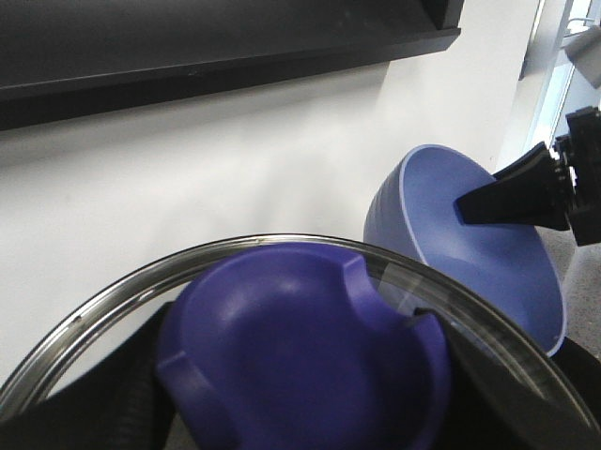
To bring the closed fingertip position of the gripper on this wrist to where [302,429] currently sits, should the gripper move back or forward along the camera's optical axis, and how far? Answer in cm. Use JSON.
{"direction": "back", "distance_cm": 2.0}

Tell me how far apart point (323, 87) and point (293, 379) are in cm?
40.8

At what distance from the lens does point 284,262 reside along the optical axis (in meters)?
0.119

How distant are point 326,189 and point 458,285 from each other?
359 millimetres

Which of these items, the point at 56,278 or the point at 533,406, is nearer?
the point at 533,406

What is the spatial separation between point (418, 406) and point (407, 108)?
0.544 m

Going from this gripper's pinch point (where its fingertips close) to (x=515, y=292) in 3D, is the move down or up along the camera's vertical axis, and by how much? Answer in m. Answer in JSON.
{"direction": "down", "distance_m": 0.030}

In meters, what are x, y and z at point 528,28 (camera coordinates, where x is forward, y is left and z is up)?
(0.771, -0.374, 0.293)

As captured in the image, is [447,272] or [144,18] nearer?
[144,18]

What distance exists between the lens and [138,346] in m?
0.094

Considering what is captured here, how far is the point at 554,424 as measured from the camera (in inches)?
2.75

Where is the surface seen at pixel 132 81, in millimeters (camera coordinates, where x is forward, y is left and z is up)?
(261, 94, 70)

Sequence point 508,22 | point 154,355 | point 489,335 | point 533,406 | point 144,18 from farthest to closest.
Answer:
point 508,22, point 144,18, point 489,335, point 154,355, point 533,406

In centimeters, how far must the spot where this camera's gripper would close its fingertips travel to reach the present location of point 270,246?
2.4

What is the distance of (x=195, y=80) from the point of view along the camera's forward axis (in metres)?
0.292

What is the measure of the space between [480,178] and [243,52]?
0.654ft

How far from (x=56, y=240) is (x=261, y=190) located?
0.193 meters

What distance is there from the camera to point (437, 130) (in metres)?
0.678

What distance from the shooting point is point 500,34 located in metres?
0.705

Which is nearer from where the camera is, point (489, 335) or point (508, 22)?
point (489, 335)

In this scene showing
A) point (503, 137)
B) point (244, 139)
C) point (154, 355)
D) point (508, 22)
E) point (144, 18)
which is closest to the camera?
point (154, 355)

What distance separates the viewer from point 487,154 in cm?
84.7

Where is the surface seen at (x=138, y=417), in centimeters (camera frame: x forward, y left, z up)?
(9.4, 3.3, -4.3)

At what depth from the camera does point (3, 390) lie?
138mm

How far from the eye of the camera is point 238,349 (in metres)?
0.105

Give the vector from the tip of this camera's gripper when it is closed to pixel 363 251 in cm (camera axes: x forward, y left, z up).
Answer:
(7.8, -2.7, 1.4)
